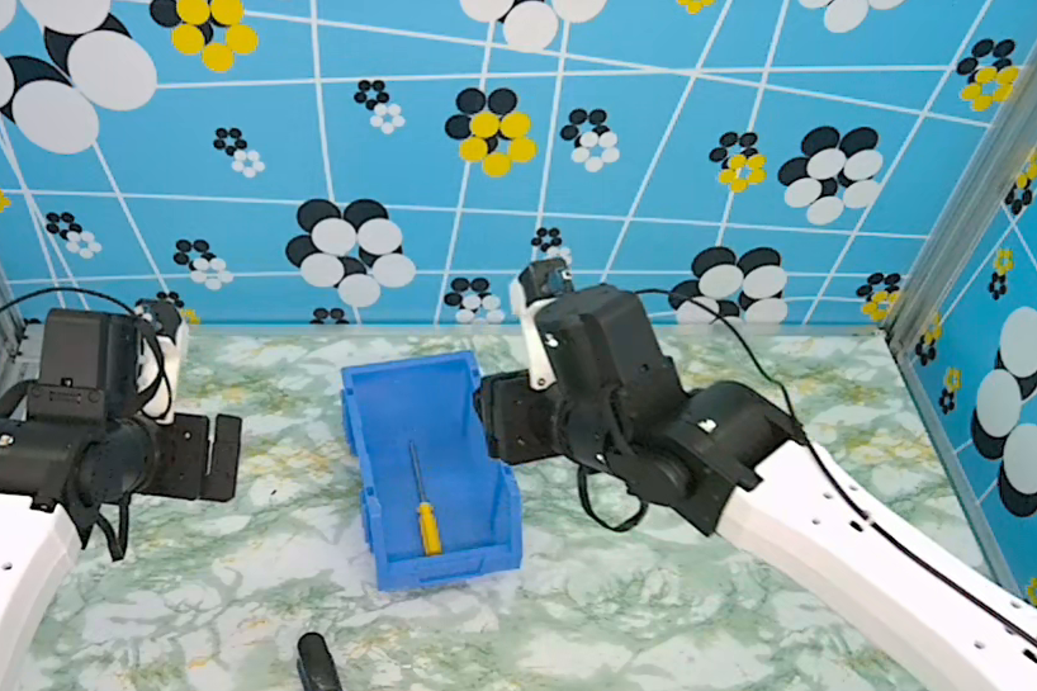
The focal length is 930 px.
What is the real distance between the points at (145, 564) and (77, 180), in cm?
45.2
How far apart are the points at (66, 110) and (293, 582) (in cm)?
57.2
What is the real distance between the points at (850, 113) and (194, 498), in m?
0.81
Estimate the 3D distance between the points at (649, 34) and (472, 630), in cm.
63.8
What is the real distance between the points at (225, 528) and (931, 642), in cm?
73.0
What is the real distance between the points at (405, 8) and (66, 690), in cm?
76.1
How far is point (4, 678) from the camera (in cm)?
48.0
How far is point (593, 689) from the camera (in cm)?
92.3
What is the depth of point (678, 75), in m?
0.99
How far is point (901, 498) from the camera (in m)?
1.05
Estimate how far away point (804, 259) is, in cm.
117.9
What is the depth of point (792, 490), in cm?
51.1
